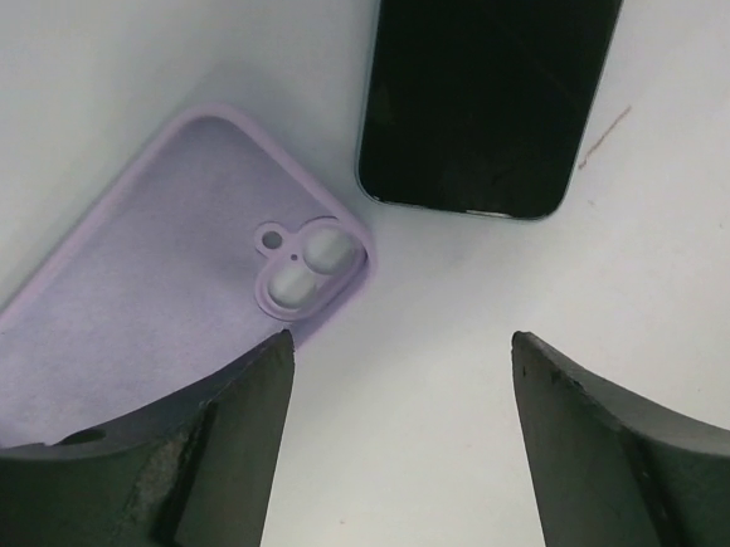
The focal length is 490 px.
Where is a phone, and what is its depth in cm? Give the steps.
Location: (487, 66)
Edge pixels: (372, 71), (591, 102)
Size in the image = √((591 - 372)² + (102 - 71)²) = 221 px
Physical size ≈ 6.8 cm
Depth = focal length × physical size / size in the image = 490 × 6.8 / 221 = 15.1 cm
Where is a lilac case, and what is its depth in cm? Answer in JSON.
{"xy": [152, 298], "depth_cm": 16.2}
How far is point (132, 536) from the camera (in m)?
0.063
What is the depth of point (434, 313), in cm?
18.0
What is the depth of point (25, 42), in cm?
13.0
